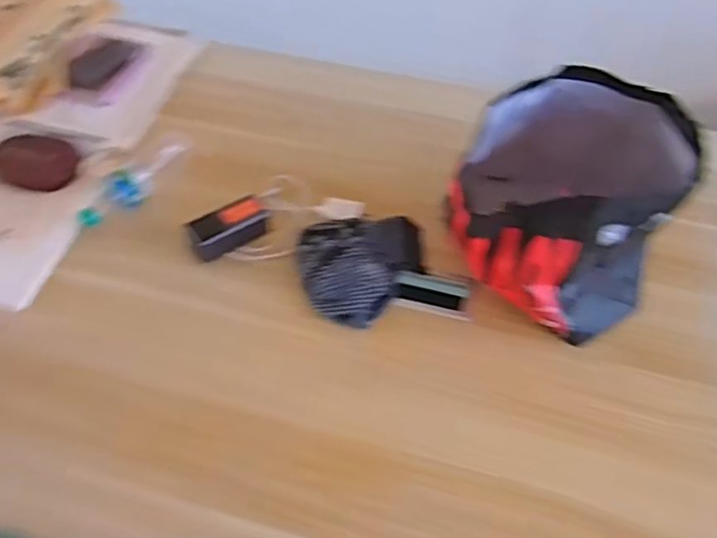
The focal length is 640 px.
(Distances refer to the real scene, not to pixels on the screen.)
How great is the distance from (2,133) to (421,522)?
0.972 meters

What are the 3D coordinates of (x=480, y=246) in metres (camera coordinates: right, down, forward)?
(0.167, -0.030, 0.868)

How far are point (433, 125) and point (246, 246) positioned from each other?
0.358 metres

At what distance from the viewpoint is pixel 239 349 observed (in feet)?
3.171

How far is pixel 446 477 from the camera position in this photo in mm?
965

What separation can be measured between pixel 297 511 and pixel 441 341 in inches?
13.46

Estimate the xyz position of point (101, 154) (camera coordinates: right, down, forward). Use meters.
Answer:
(-0.443, -0.196, 1.126)

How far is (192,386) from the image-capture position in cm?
93.2

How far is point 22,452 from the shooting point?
812 millimetres

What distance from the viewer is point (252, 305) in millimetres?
996

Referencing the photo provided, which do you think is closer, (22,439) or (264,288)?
(22,439)

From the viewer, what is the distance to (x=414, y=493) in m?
0.967

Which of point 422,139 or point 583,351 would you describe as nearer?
point 583,351

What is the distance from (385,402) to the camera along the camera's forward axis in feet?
3.269

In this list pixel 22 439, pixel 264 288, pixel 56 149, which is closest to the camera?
pixel 22 439

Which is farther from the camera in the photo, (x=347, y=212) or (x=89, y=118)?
(x=89, y=118)

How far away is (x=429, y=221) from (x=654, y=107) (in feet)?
1.192

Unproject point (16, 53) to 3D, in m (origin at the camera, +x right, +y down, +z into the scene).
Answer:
(-0.621, -0.390, 1.196)

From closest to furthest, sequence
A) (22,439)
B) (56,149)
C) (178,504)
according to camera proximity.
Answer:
1. (22,439)
2. (178,504)
3. (56,149)

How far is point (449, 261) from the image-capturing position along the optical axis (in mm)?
1039

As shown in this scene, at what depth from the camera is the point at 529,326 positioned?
96.2 cm

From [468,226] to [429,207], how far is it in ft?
0.607

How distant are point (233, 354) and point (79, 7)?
31.80 inches
